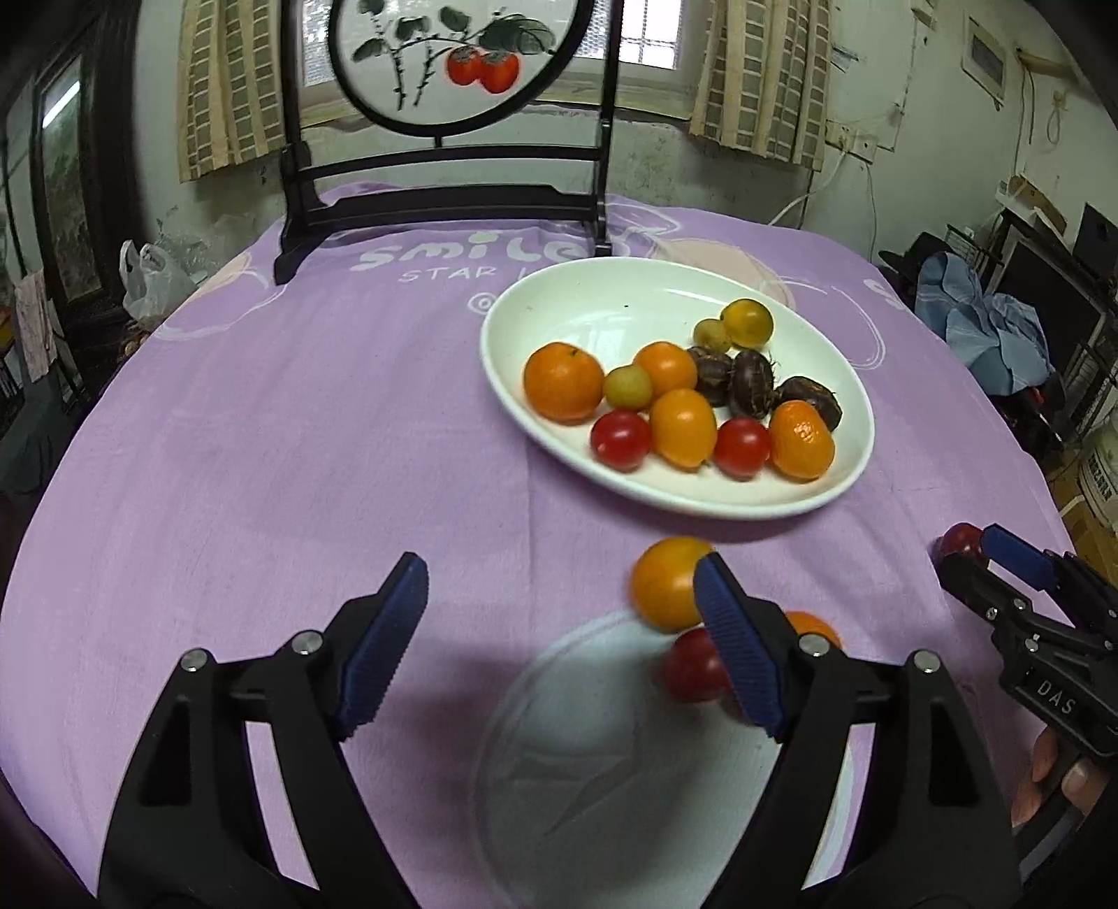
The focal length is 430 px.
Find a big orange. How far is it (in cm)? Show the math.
Position in the image: (564, 380)
Endpoints: (525, 364), (599, 401)
Span in the image = √((599 − 525)² + (401 − 364)²) = 83 px
True span ≈ 4.3 cm
Depth = focal length × true span / span in the image = 430 × 4.3 / 83 = 22.3 cm
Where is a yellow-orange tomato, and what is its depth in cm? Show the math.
Position in the image: (681, 418)
Endpoints: (683, 389), (683, 469)
Span in the image = 469 − 389 = 80 px
True span ≈ 4.0 cm
Depth = focal length × true span / span in the image = 430 × 4.0 / 80 = 21.5 cm
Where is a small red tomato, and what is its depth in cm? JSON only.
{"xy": [743, 446], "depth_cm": 20.0}
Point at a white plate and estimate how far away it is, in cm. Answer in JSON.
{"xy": [611, 308], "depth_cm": 32.5}
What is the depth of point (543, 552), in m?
0.186
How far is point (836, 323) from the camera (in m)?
0.345
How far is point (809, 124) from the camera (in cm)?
63.3
